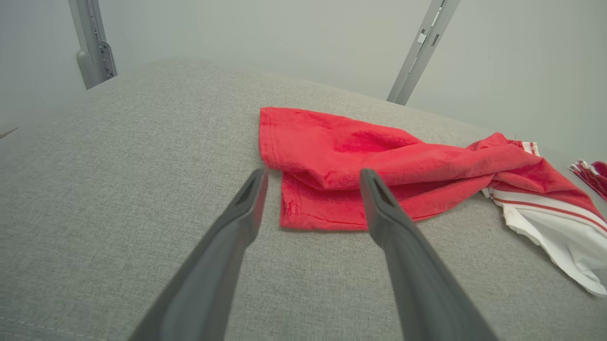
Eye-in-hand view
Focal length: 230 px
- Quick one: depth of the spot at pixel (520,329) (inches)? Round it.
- Around 7 in.
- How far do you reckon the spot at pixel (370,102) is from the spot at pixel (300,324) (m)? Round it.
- Around 0.40 m.
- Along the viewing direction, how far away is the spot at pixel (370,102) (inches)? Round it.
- Around 18 in.
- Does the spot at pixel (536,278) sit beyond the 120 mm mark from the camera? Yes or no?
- Yes.
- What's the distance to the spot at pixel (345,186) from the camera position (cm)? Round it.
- Around 21 cm.
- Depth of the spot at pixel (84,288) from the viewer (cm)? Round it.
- Around 15 cm.
